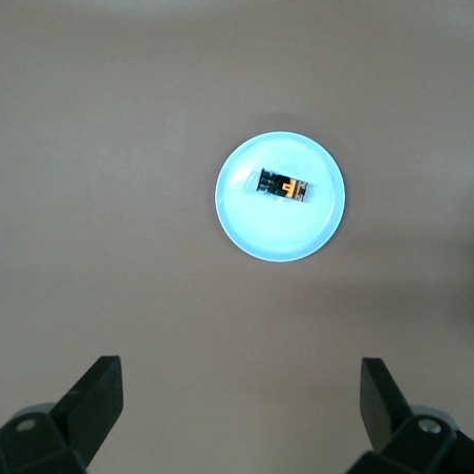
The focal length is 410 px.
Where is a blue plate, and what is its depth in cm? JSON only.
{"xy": [243, 217], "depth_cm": 60.2}
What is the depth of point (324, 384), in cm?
62.1
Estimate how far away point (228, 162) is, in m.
0.585
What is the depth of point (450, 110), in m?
0.584
